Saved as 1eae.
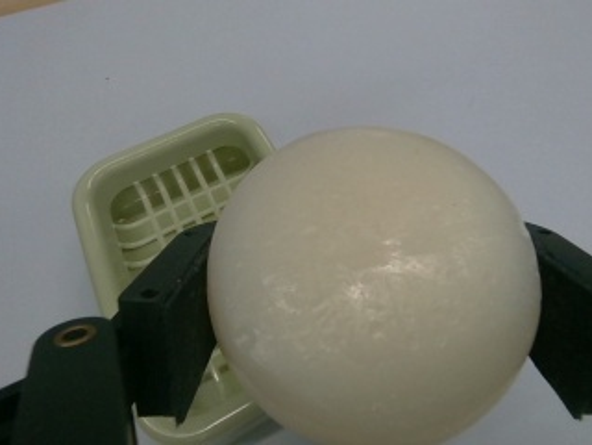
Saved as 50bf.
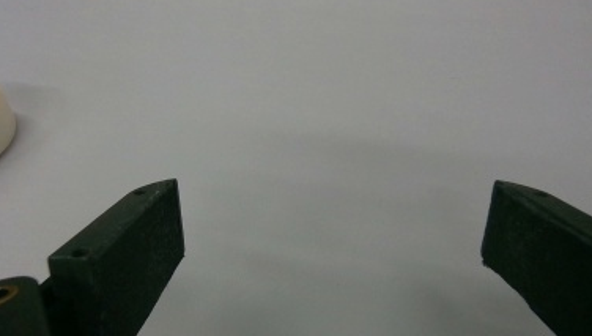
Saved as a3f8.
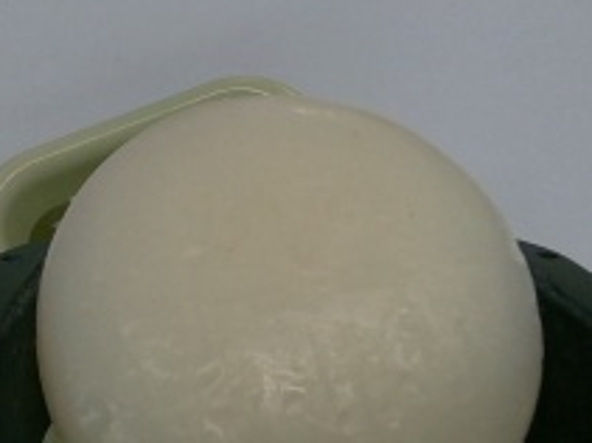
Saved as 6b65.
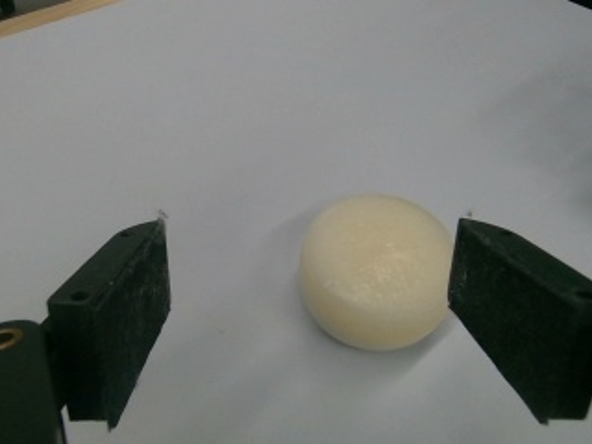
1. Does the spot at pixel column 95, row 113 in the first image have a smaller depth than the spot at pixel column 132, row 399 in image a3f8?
nope
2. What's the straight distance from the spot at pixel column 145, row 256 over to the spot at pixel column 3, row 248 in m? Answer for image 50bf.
0.099 metres
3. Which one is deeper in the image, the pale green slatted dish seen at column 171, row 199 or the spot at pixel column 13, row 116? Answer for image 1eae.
the spot at pixel column 13, row 116
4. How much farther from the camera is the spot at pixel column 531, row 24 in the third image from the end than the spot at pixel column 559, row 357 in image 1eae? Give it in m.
0.136 metres
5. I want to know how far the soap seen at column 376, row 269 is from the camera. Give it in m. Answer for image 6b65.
0.161 metres
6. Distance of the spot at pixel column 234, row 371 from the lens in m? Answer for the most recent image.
0.166 metres
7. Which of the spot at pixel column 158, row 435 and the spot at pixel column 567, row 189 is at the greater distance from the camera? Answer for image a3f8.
the spot at pixel column 567, row 189
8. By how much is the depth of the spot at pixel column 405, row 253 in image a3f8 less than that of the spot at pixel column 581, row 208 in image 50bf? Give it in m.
0.053 metres
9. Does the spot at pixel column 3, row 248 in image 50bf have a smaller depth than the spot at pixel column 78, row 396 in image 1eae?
nope
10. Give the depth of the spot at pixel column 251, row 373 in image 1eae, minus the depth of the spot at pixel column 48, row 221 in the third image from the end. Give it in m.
-0.069 metres
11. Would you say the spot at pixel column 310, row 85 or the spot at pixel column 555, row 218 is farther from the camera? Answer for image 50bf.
the spot at pixel column 310, row 85
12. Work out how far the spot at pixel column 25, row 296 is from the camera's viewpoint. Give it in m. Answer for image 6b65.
0.179 metres
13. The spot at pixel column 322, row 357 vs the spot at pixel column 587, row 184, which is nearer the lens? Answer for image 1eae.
the spot at pixel column 322, row 357
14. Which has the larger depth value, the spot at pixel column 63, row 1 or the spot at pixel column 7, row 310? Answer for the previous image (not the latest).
the spot at pixel column 63, row 1
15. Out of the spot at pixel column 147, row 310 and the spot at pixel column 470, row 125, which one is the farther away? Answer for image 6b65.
the spot at pixel column 470, row 125
